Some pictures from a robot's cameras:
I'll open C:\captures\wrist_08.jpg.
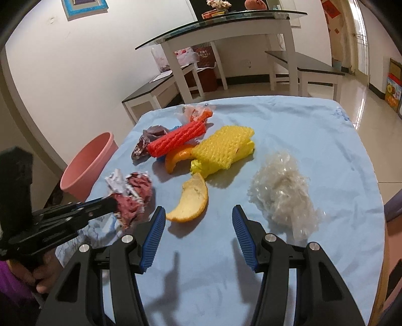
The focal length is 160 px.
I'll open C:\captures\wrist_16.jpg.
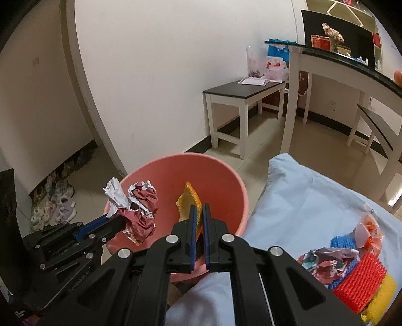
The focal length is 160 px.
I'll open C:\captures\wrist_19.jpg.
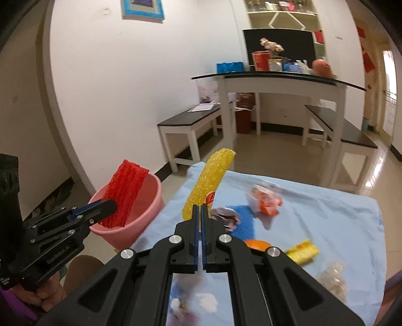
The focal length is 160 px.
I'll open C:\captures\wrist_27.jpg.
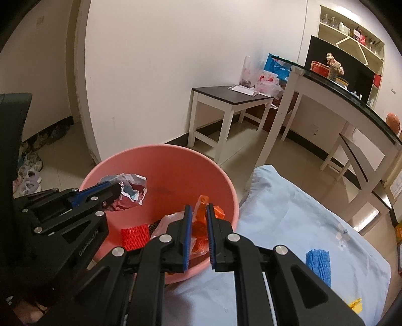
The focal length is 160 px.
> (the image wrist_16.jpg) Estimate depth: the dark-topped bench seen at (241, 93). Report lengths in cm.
79.7cm
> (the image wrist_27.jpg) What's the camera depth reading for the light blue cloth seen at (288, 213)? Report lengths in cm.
22.6cm
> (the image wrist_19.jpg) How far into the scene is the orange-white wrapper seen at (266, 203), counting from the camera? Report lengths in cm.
26.6cm
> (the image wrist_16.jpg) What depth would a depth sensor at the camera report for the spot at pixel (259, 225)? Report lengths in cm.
19.0cm
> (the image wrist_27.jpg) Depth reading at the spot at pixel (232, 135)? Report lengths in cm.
143.2cm
